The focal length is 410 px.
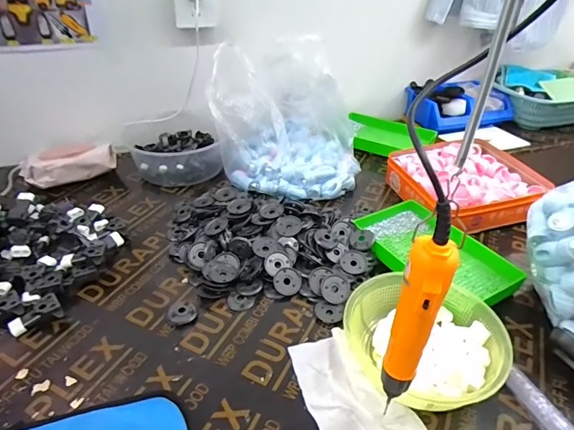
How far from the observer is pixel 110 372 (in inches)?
20.50

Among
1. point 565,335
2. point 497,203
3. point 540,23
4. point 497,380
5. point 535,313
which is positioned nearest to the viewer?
point 497,380

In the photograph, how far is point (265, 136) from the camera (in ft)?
2.711

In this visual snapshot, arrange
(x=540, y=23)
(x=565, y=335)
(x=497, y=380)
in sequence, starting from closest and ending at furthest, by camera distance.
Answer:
1. (x=497, y=380)
2. (x=565, y=335)
3. (x=540, y=23)

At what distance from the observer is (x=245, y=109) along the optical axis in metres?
0.808

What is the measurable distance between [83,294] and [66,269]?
54 mm

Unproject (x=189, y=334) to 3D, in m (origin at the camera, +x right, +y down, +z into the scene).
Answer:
(-0.134, 0.164, 0.566)

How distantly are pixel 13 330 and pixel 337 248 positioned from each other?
0.483m

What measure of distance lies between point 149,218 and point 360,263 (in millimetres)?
414

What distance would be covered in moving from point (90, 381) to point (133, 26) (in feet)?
2.572

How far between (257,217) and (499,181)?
1.561 feet

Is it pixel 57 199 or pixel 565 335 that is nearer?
pixel 565 335

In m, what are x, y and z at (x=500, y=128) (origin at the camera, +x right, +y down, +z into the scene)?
(0.589, -0.239, 1.135)

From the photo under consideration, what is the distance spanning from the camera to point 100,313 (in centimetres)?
60.6

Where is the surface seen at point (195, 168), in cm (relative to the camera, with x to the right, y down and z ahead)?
(-20.0, -10.3, 90.2)

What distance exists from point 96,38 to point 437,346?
83.3 cm

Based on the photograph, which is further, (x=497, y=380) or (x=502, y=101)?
(x=502, y=101)

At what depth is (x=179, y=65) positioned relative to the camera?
1217mm

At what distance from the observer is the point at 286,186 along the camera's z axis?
0.815 meters

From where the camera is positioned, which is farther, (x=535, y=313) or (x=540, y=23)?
(x=540, y=23)

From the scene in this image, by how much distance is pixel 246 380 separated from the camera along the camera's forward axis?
1.678ft

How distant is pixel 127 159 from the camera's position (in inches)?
36.47

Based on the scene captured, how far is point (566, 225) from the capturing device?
52.0 cm
